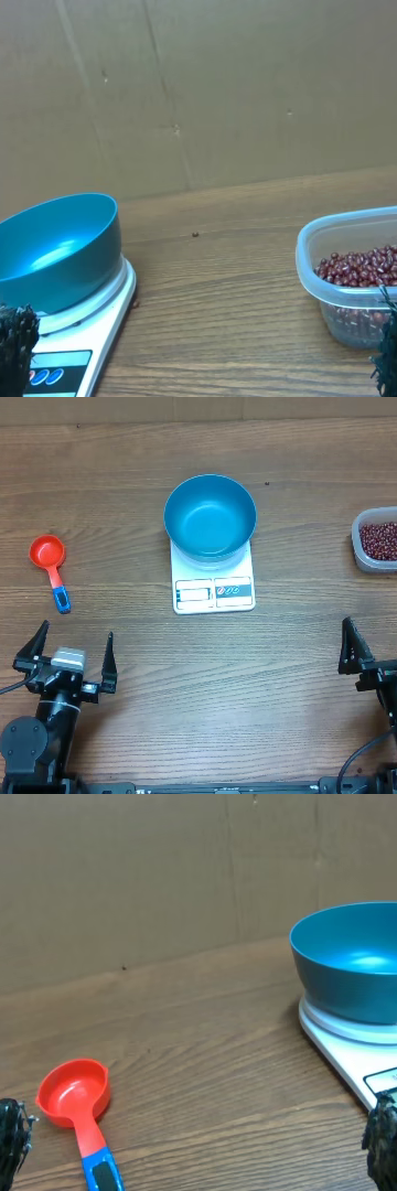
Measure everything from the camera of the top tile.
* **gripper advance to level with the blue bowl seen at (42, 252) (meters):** 0.30
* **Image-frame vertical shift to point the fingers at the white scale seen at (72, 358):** down
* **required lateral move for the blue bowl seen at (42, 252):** left
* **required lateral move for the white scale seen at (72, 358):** left
